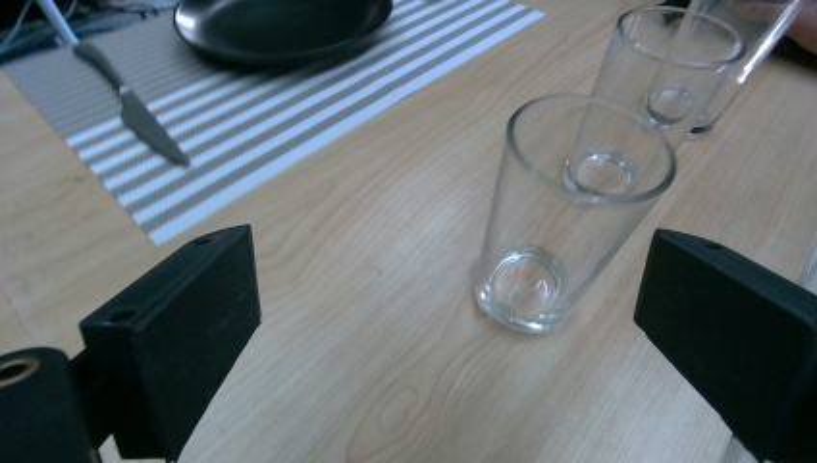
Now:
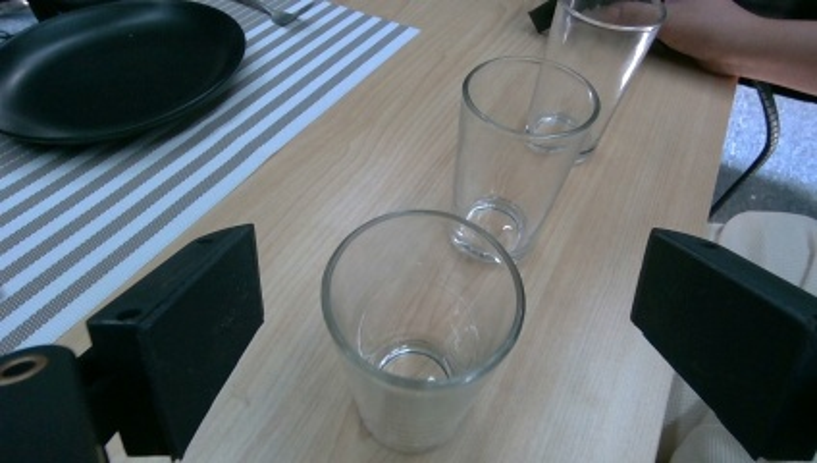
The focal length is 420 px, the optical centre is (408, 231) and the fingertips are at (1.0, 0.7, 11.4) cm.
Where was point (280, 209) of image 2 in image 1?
[412, 137]
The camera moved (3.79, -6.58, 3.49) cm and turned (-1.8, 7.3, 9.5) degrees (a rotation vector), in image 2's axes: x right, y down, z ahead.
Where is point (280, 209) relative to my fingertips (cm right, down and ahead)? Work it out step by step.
In image 1: (412, 137)
Lens distortion: small
Corrected for the turn = (412, 137) rotated by (1.8, -7.3, -9.5) degrees = (341, 127)
Disparity in y = 127 - 209 = -82 px
Pixels from centre = 127 - 231 = -104 px
Depth = (focal length · move down - pixels from centre · move ahead) / disparity = (420 · (-6.58) - (-104) · 3.49) / (-82) = (-2763.6 - (-362.96)) / (-82) = -2400.64 / (-82) = 29.3 cm
Right of the camera = (x - centre x) · depth / focal length = (280 - 408) · 29.3 / 420 = -8.9 cm
Down from the camera = (y - centre y) · depth / focal length = (209 - 231) · 29.3 / 420 = -1.5 cm
Offset = (right, down, depth) - fingertips = (-8.9, -1.5, 29.3) - (1.0, 0.7, 11.4) = (-9.9, -2.2, 17.9) cm
If I closed now, would that point be between the fingertips? no
